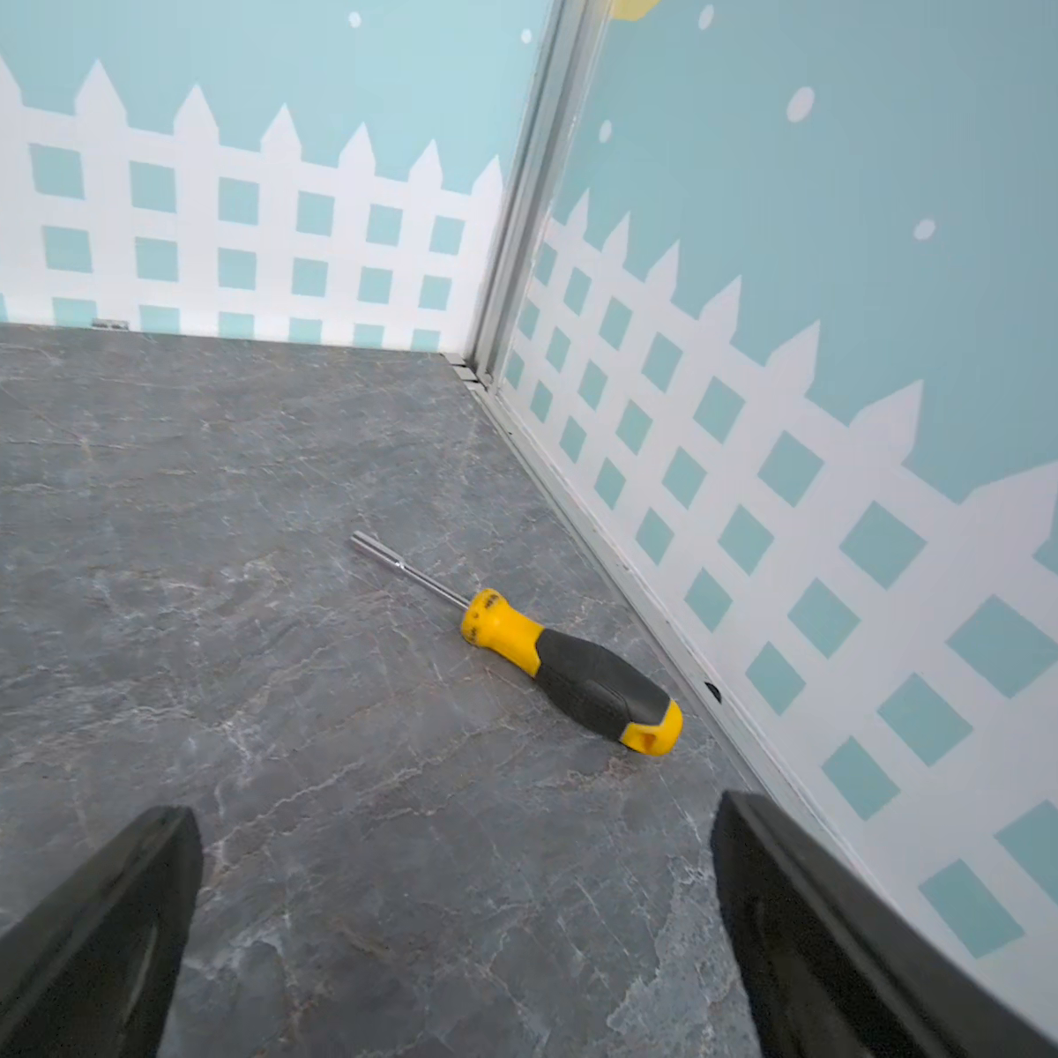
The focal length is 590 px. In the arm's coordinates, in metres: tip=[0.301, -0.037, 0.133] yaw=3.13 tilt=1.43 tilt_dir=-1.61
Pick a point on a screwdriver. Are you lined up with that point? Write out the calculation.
Screwdriver: pixel (593, 675)
Spot straight below the gripper: below the image
Gap right in the image ≈ 0.083 m
Gap up in the image ≈ 0.131 m
Image right, in the arm's axes = (cos(yaw), sin(yaw)) = (cos(3.13), sin(3.13)) = (-1.000, 0.012)
Image up, in the arm's axes = (-sin(yaw), cos(yaw)) = (-0.012, -1.000)
Move = gap right × image right + gap up × image up = 0.083 × (-1.000, 0.012) + 0.131 × (-0.012, -1.000) = (-0.085, -0.130) m
Target = tip + move = (0.301, -0.037) + (-0.085, -0.130) = (0.216, -0.167) m
Distance to move = √((-0.085)² + (-0.130)²) = 0.155 m
Lined up (within 0.02 m)? 0.155 ≥ 0.02, so no
